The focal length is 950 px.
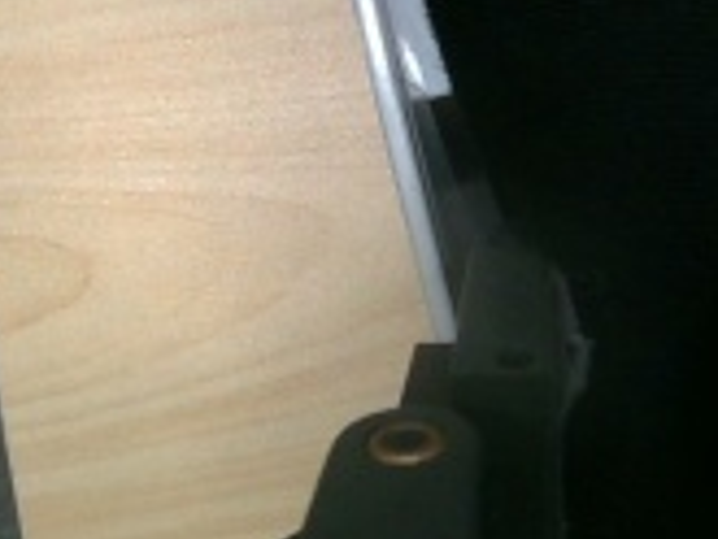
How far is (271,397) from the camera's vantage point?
196 millimetres

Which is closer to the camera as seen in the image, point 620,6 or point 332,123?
point 620,6

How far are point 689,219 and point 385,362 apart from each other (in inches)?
4.33

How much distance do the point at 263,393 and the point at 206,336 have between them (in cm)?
1.6

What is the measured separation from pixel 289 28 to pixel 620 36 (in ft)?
0.380

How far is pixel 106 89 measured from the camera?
0.646 ft

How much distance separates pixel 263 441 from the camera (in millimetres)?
197

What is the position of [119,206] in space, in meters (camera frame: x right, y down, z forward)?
(-0.046, -0.013, 0.198)

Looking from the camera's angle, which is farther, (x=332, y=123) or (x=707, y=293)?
(x=332, y=123)

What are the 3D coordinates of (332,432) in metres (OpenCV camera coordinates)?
(-0.004, 0.032, 0.195)

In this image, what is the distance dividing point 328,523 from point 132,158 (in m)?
0.144

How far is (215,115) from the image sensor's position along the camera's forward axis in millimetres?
193

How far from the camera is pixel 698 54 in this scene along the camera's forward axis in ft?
0.273

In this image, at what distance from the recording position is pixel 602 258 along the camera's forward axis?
0.293 feet

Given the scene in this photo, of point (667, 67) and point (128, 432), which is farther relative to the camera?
point (128, 432)

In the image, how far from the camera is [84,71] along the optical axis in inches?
7.77

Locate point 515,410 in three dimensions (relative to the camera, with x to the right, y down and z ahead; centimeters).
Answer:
(1.3, 1.1, 7.5)

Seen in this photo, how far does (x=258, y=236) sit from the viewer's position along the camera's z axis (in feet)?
0.636

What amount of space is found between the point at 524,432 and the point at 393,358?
0.383 ft

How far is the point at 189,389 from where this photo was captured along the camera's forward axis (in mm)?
199

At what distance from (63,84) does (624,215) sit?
0.141 metres
